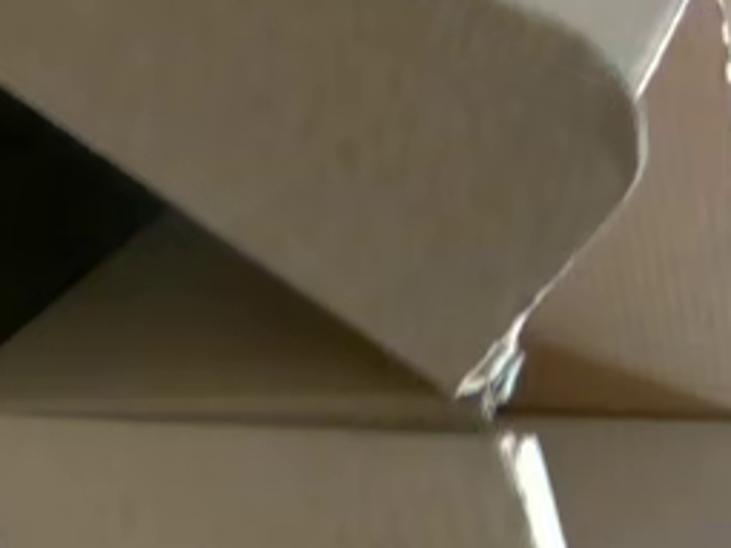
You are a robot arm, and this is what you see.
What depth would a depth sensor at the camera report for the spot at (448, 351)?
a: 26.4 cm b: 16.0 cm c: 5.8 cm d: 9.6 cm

d

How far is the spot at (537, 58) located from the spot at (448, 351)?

3.1 cm

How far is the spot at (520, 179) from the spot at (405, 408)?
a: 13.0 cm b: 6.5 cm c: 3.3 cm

c

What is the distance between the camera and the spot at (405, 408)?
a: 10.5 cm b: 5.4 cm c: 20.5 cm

a

